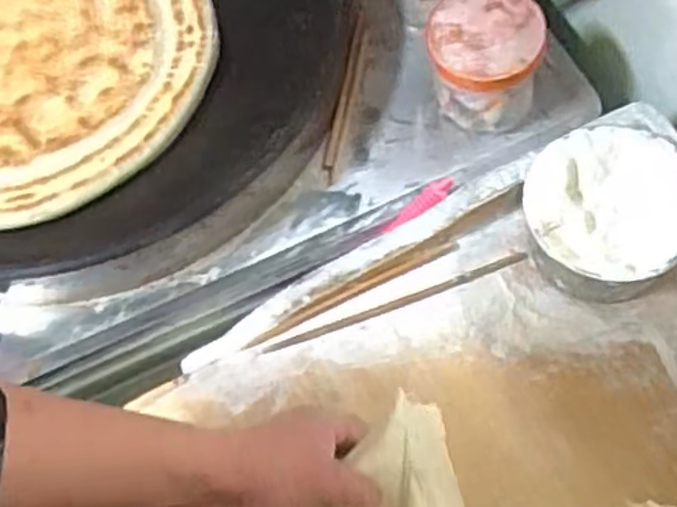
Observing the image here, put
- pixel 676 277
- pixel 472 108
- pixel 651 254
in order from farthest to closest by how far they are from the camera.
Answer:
pixel 472 108, pixel 676 277, pixel 651 254

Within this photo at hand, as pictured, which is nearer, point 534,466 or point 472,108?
point 534,466

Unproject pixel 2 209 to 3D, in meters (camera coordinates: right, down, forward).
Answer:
(-0.290, -0.036, 0.708)

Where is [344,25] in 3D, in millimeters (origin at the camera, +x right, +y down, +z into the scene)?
(8, -224, 802)

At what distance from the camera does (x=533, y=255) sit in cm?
66.1

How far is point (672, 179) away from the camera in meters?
0.601

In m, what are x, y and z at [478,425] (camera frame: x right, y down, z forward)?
(0.110, 0.135, 0.604)

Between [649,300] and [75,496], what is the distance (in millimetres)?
455

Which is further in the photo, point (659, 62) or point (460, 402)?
point (659, 62)

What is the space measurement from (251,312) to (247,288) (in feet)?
0.087

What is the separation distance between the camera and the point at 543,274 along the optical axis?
0.653 m

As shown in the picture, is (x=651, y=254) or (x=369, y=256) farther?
(x=369, y=256)

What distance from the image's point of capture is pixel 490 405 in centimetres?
60.9

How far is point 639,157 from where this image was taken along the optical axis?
61.3 cm

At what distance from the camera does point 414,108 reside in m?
0.746

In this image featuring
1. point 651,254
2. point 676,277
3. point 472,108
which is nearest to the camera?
point 651,254

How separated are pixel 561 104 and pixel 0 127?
51.1 cm

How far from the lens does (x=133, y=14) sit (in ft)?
2.611

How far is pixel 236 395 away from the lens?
2.100ft

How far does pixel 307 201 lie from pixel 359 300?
11.5cm

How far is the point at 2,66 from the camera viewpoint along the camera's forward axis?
781 millimetres

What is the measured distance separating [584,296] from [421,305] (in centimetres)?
13.5

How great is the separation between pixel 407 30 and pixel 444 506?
0.462m
